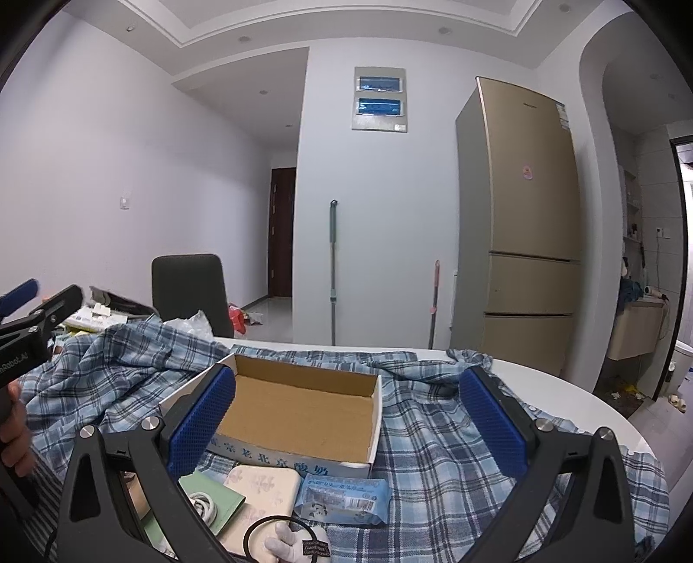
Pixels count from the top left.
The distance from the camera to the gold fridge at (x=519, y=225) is 2.9 feet.
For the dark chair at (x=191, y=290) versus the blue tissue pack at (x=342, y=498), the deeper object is the dark chair.
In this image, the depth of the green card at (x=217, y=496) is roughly 0.5 feet.
